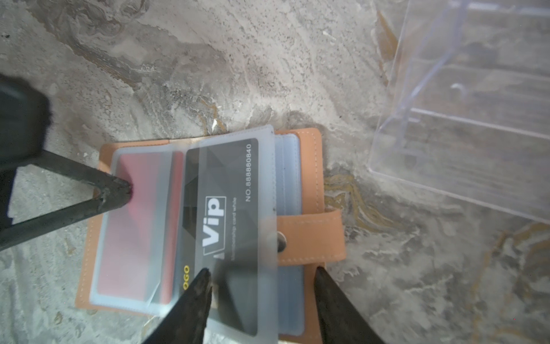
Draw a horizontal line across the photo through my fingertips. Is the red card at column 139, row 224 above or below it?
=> above
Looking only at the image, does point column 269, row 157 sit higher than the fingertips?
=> yes
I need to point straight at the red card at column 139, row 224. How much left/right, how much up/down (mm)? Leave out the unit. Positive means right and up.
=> [-82, 3]
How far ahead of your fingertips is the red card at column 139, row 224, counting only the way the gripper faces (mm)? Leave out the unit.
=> 34
